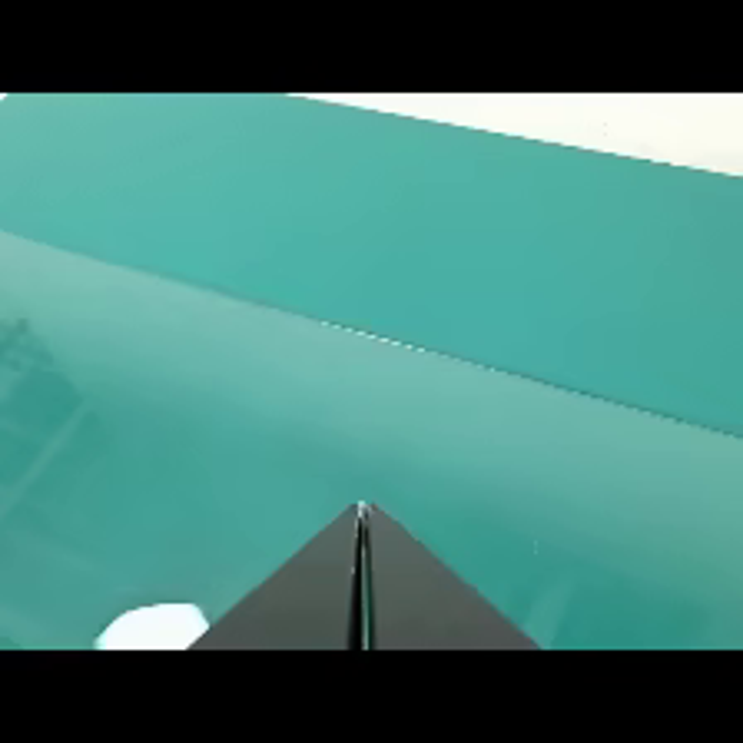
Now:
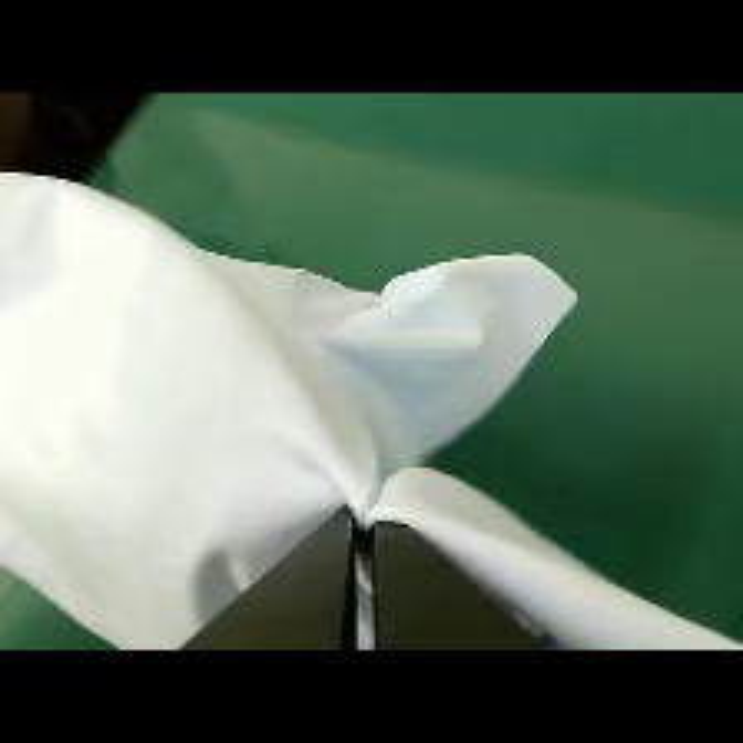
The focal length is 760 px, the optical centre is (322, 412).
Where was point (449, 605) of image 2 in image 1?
on the gripper
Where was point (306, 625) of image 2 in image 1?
on the gripper
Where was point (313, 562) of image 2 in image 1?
on the gripper
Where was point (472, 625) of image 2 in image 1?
on the gripper
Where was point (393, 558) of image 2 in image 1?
on the gripper
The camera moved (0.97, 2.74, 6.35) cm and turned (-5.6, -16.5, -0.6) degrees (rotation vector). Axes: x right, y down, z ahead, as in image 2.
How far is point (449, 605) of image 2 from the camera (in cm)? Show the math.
Match in image 1: it moves with the camera, so can't triangulate
Estimated depth ~ 11.5 cm
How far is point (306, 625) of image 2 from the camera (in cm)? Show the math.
Match in image 1: it moves with the camera, so can't triangulate
Estimated depth ~ 11.1 cm
